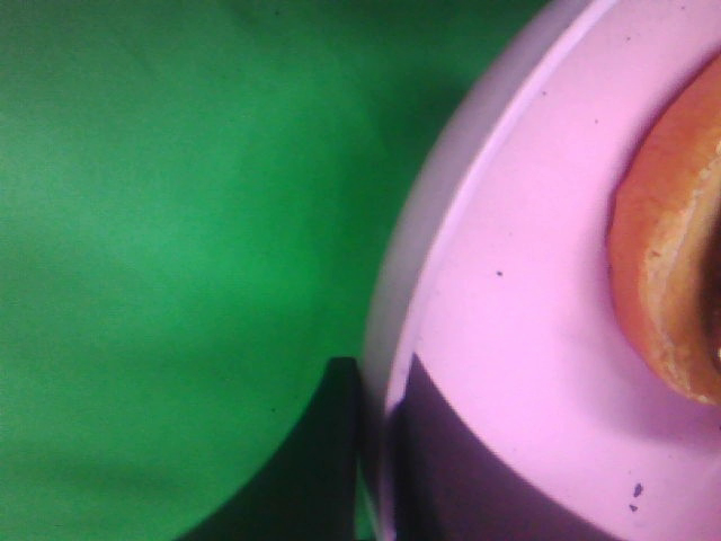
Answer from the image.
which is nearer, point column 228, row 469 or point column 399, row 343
point column 399, row 343
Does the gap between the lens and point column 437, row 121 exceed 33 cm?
no
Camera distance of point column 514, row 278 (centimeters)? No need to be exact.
13
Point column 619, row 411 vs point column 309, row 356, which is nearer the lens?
point column 619, row 411
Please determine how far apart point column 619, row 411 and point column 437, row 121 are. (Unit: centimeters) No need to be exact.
14
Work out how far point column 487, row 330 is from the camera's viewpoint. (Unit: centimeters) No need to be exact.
13
